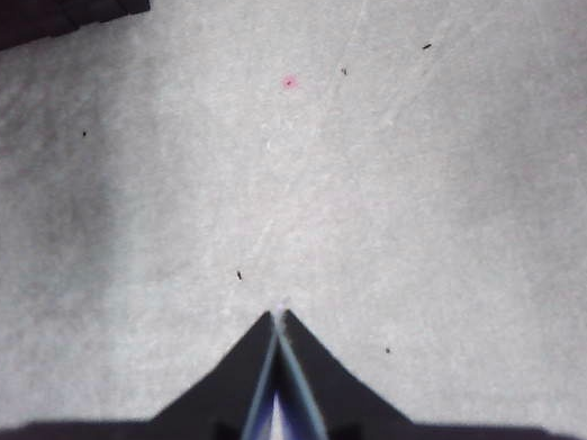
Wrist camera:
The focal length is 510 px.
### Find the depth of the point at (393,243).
It's 30.3 cm away.

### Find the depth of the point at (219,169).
It's 34.1 cm away.

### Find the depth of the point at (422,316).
It's 29.1 cm away.

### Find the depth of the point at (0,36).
It's 39.5 cm away.

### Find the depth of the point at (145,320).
It's 33.5 cm away.

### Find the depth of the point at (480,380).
It's 27.7 cm away.

